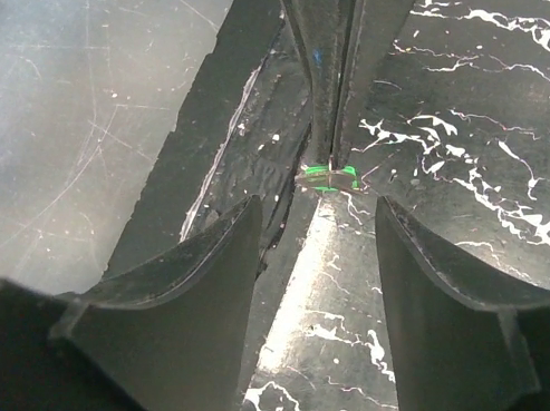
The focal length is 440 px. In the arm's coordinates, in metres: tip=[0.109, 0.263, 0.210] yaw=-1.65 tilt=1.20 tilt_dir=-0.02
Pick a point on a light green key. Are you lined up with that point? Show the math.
Light green key: at (329, 176)
Spot straight below the gripper: (358, 257)
Offset right in the picture ≈ 0.002 m
Offset up in the picture ≈ 0.017 m
Picture right, in the arm's axes = (cos(yaw), sin(yaw)) = (cos(-1.65), sin(-1.65)) = (-0.079, -0.997)
Picture up, in the arm's axes = (-sin(yaw), cos(yaw)) = (0.997, -0.079)
Move = offset right × picture right + offset up × picture up = 0.002 × (-0.079, -0.997) + 0.017 × (0.997, -0.079) = (0.017, -0.003) m
Target = tip + move = (0.109, 0.263) + (0.017, -0.003) = (0.126, 0.260) m
Length of the move = √(0.017² + (-0.003)²) = 0.017 m
Lined up (within 0.02 m)? 0.017 < 0.02, so yes
